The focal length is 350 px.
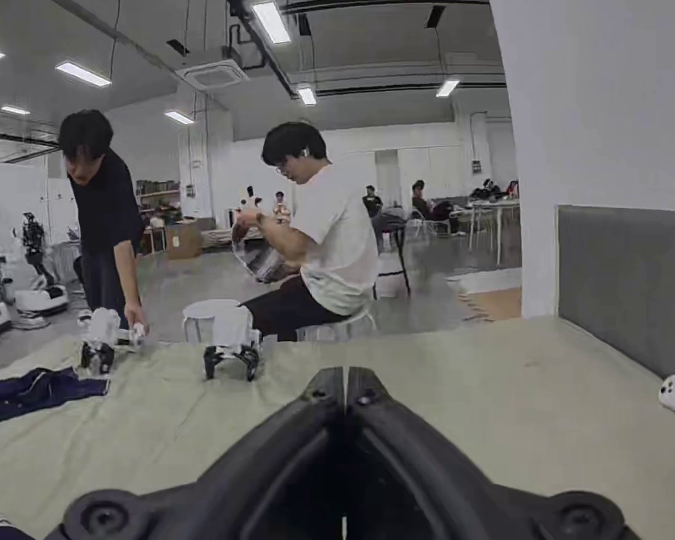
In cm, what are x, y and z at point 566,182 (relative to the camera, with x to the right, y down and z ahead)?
(82.6, -29.4, 105.5)

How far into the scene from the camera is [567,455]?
0.464 meters

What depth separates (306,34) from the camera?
7224mm

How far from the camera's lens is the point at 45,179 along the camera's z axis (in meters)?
4.082

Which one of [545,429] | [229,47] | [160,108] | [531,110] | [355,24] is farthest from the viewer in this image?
[160,108]

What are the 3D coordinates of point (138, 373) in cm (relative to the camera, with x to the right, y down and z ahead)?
(-59.2, 32.4, 92.0)

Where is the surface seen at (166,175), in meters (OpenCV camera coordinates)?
(-4.638, -2.427, 8.470)

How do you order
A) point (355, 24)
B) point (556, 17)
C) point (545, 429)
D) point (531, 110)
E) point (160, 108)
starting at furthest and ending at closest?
point (160, 108)
point (355, 24)
point (531, 110)
point (556, 17)
point (545, 429)

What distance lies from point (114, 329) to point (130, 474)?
0.622m

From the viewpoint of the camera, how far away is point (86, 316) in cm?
285.3

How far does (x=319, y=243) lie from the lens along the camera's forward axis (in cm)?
122.1

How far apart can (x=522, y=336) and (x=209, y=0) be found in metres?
7.613

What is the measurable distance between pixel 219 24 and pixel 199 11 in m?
0.682

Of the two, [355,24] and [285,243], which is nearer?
[285,243]

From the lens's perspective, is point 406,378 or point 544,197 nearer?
point 406,378

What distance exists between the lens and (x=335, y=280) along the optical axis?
4.194ft

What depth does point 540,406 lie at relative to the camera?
62.0 centimetres

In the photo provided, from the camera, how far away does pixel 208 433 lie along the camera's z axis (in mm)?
659

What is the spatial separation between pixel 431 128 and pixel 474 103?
1404mm

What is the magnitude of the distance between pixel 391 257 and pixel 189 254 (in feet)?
18.481

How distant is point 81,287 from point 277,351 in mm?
4933

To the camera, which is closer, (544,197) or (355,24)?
(544,197)

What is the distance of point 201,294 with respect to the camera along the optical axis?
13.300 ft
